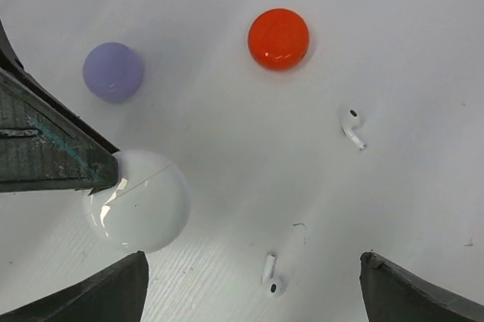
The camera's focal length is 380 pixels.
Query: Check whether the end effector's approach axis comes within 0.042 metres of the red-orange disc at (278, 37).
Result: Yes.
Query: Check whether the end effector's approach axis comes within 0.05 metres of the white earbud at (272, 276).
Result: No.
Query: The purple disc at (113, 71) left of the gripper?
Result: Yes.
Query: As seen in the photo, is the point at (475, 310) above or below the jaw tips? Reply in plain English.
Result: The point at (475, 310) appears below the jaw tips in the photo.
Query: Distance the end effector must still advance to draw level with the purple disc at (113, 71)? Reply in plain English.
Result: 0.21 metres ahead.
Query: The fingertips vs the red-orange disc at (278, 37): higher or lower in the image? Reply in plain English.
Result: The fingertips are lower in the image.
